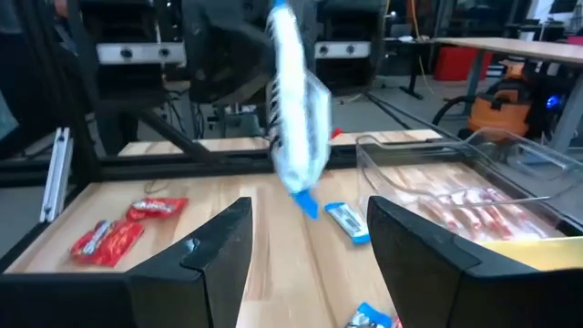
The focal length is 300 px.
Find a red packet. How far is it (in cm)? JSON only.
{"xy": [106, 242], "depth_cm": 38.4}
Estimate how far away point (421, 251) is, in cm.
7.2
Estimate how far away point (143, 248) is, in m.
0.386
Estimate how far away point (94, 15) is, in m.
0.156
